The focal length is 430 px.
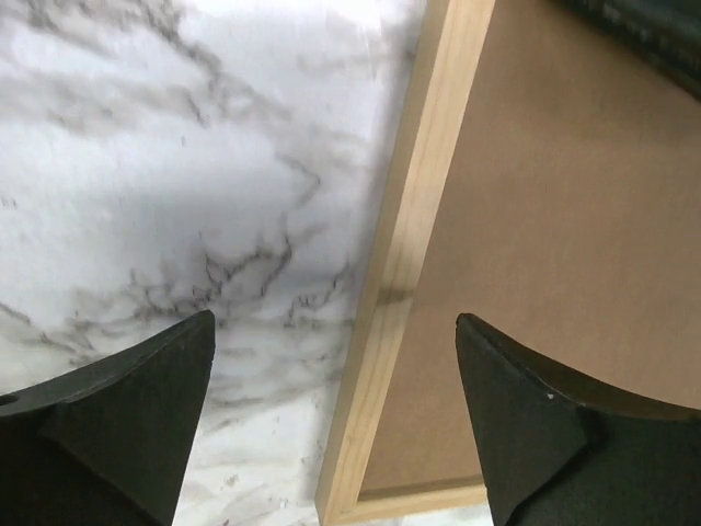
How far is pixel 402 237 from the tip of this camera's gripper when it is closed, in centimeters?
3.9

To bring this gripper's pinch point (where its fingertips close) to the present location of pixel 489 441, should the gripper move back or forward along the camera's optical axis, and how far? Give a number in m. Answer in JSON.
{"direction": "back", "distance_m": 0.035}

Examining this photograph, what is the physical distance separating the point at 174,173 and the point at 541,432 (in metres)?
0.127

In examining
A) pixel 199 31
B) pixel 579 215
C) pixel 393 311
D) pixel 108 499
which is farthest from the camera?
pixel 579 215

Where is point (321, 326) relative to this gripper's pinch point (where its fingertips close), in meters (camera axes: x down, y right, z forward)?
(0.005, -0.007, 0.031)

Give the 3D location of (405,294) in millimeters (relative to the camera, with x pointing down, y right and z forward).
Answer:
(10, 20, 167)

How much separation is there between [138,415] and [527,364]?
0.289 feet

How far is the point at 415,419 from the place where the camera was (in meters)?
0.213

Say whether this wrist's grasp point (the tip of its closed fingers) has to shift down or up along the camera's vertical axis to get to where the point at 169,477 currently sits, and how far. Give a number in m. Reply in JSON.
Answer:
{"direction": "down", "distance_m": 0.036}

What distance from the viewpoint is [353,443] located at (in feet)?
0.631

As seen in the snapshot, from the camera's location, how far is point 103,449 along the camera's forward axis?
3.23 inches

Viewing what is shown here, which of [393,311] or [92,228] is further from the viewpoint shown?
[393,311]

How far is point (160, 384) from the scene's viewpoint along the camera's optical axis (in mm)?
106

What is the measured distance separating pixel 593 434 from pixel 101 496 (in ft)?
0.291

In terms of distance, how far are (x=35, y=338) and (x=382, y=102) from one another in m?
0.146

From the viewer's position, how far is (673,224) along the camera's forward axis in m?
0.209

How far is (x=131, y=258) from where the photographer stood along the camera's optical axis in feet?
0.479

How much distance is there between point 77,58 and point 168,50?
0.024 meters

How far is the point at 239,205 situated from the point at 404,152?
60mm

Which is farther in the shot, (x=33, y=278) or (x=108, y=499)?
(x=33, y=278)

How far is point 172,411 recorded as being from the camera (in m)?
0.113

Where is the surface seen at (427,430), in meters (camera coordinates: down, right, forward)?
(0.083, 0.038, 0.219)

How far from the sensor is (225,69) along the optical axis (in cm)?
13.1

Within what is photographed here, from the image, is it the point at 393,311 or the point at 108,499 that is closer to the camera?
the point at 108,499

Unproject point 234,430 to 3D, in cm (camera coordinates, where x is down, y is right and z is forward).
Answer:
(7.2, -5.3, 18.9)

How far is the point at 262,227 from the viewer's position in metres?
0.155

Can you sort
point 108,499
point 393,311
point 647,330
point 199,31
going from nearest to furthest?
1. point 108,499
2. point 199,31
3. point 393,311
4. point 647,330
